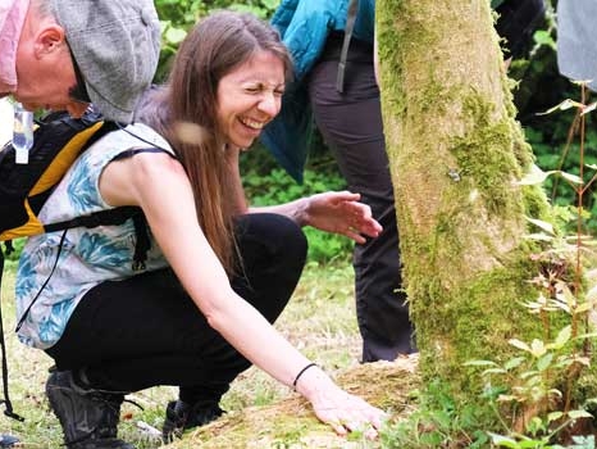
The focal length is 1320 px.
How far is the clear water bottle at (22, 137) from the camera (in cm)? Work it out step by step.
Edge pixels: (20, 103), (17, 164)
True size: about 14.1 cm
Apparent size = sqrt((20 - 17)^2 + (164 - 103)^2) = 61 px
Depth = focal length * true size / apparent size = 1320 * 14.1 / 61 = 305.1 cm
